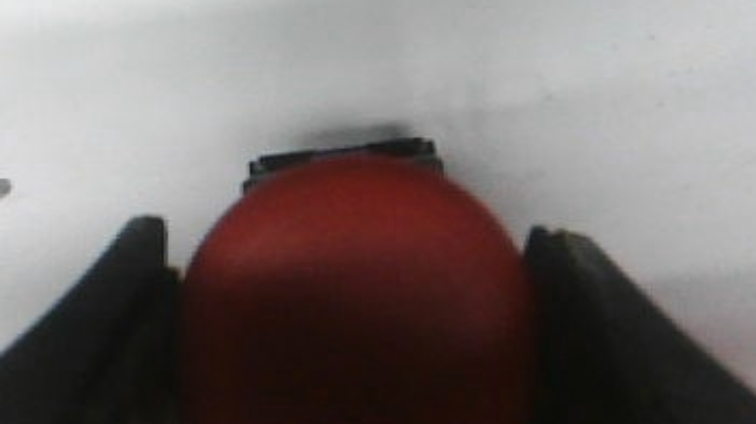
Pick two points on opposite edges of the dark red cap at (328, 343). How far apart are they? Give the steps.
Actual size ≈ 3.5 cm
Endpoints: (179, 343), (530, 343)
Apparent size = 530 - 179 = 351 px
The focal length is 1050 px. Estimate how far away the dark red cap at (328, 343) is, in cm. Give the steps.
Distance = focal length × actual size / apparent size = 1050 × 3.5 / 351 = 10.5 cm
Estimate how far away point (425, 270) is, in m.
0.104
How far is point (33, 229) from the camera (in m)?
0.194
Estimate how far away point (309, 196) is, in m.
0.109
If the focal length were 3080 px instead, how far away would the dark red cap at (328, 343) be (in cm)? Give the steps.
Distance = focal length × actual size / apparent size = 3080 × 3.5 / 351 = 30.7 cm
